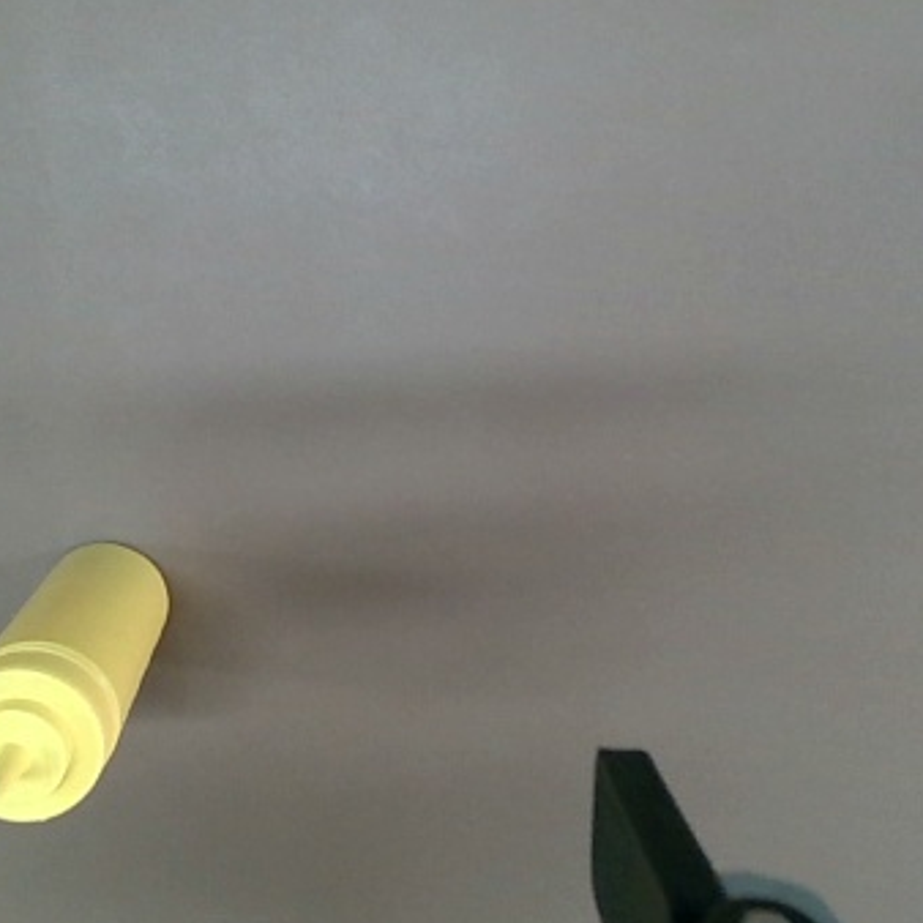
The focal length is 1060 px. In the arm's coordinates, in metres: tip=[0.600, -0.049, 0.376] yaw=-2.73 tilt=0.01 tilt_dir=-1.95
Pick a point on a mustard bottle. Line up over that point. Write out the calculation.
Mustard bottle: at (64, 681)
Going straight down, the gripper lands at: (331, 422)
Offset right in the image: about -0.098 m
Offset up in the image: about -0.073 m
Image right, in the arm's axes = (cos(yaw), sin(yaw)) = (cos(-2.73), sin(-2.73)) = (-0.916, -0.400)
Image up, in the arm's axes = (-sin(yaw), cos(yaw)) = (0.400, -0.916)
Move = offset right * image right + offset up * image up = -0.098 * (-0.916, -0.400) + (-0.073) * (0.400, -0.916) = (0.061, 0.106) m
Target = tip + move = (0.600, -0.049) + (0.061, 0.106) = (0.661, 0.057) m
Length of the move = sqrt(0.061^2 + 0.106^2) = 0.122 m
Lined up before moving (within 0.02 m)? 0.122 >= 0.02, so no
